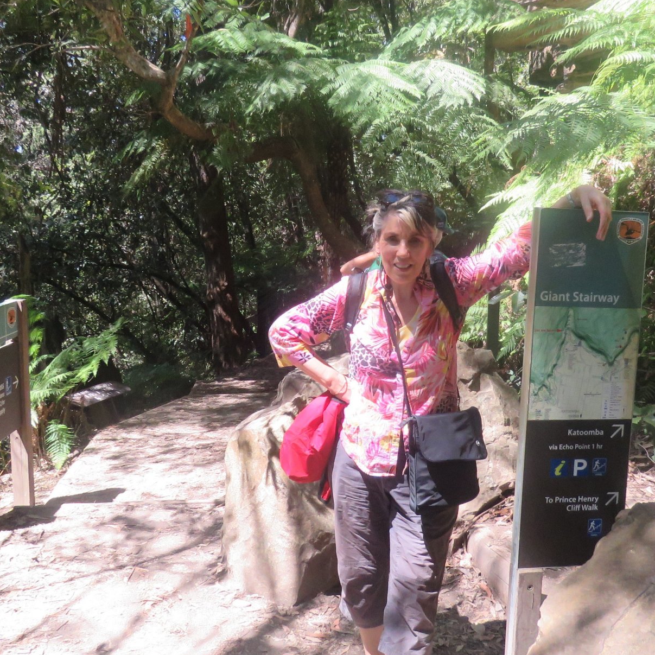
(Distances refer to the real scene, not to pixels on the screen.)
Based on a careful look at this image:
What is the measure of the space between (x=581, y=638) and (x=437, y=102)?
4.01 metres

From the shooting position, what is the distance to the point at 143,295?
1556cm

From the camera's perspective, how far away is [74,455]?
6.69 metres

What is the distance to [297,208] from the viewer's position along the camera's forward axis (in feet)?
44.0

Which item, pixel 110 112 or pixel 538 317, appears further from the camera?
pixel 110 112

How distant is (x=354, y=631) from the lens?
129 inches

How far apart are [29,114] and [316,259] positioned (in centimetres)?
495

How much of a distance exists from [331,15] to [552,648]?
6.31 metres

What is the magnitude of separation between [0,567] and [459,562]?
248 centimetres

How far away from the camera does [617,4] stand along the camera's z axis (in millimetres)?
4904

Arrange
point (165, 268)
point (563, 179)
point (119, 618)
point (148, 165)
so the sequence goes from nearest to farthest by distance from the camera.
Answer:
point (119, 618), point (563, 179), point (148, 165), point (165, 268)

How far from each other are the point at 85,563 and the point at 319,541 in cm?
138

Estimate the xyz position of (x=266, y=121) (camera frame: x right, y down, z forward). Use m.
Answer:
(-0.54, -1.80, 6.24)

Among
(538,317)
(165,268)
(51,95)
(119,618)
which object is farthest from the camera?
(165,268)

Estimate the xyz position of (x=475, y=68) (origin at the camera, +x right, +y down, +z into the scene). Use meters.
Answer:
(1.52, -2.68, 7.31)

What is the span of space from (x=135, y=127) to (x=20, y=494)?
7.02m

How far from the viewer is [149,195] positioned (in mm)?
12902

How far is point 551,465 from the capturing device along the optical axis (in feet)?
7.56

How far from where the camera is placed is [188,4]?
222 inches

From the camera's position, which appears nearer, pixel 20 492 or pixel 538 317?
pixel 538 317

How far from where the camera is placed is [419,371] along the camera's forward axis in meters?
2.41

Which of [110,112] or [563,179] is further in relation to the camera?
[110,112]

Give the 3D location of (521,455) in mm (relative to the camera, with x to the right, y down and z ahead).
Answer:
(627, 412, 2301)
